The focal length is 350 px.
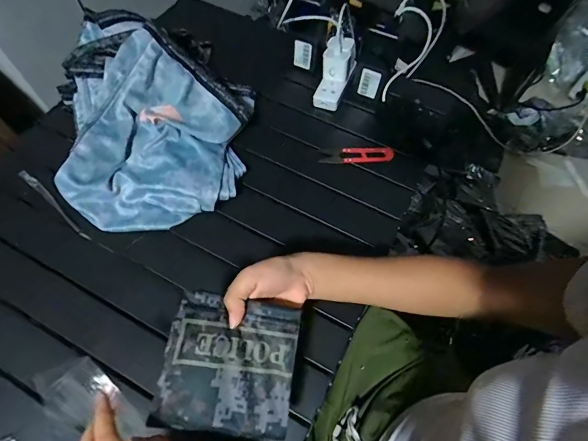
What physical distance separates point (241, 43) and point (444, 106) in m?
0.600

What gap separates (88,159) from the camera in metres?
0.461

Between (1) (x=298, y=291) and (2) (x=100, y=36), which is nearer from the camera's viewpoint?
(1) (x=298, y=291)

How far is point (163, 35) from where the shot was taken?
51.1 centimetres

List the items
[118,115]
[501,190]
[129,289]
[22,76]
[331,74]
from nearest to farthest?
[129,289] < [118,115] < [331,74] < [22,76] < [501,190]

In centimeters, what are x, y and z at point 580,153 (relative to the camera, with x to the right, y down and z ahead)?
(88.8, -20.6, 110.1)

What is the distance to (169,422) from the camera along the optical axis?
1.013 feet

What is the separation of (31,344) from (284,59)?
1.919 feet

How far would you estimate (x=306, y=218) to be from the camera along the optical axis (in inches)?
20.08

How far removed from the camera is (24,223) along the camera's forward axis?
491 millimetres

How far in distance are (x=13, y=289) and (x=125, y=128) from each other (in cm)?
25.3

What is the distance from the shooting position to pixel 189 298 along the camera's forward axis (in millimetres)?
327

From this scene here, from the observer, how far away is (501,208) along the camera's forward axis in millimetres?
975

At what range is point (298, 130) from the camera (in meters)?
0.581

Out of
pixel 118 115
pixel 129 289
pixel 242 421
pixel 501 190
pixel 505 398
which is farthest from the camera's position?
pixel 501 190

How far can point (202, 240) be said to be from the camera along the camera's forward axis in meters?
0.494

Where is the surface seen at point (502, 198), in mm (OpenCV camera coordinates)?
(586, -63, 997)

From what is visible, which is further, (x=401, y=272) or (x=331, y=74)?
(x=331, y=74)

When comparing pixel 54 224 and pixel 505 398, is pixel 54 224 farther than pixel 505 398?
Yes

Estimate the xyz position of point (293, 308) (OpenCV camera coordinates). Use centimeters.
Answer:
(-0.1, 8.9, 36.1)

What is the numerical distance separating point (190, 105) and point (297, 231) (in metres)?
0.249

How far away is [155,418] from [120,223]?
269mm

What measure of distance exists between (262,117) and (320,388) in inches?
16.10
